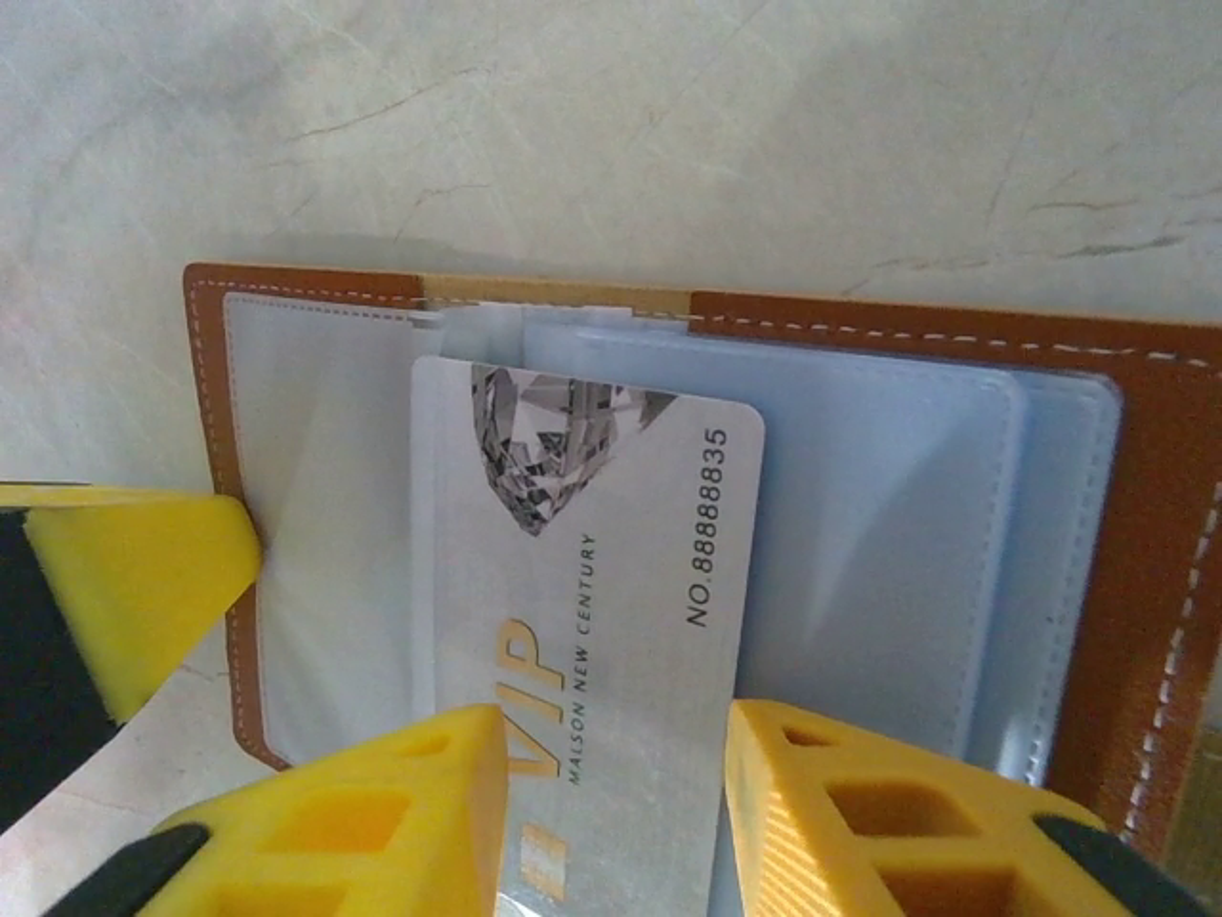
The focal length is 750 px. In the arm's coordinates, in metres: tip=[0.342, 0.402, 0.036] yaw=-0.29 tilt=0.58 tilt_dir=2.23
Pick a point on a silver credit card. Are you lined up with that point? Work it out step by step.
Silver credit card: pixel (594, 575)
Spot straight below the gripper: (639, 720)
Offset right in the picture ≈ -0.006 m
Offset up in the picture ≈ 0.018 m
Picture right, in the arm's axes = (cos(yaw), sin(yaw)) = (cos(-0.29), sin(-0.29)) = (0.958, -0.286)
Picture up, in the arm's axes = (-sin(yaw), cos(yaw)) = (0.286, 0.958)
Move = offset right * picture right + offset up * picture up = -0.006 * (0.958, -0.286) + 0.018 * (0.286, 0.958) = (-0.001, 0.019) m
Target = tip + move = (0.342, 0.402) + (-0.001, 0.019) = (0.341, 0.421) m
Distance to move = sqrt((-0.001)^2 + 0.019^2) = 0.019 m
Lined up (within 0.02 m)? 0.019 < 0.02, so yes
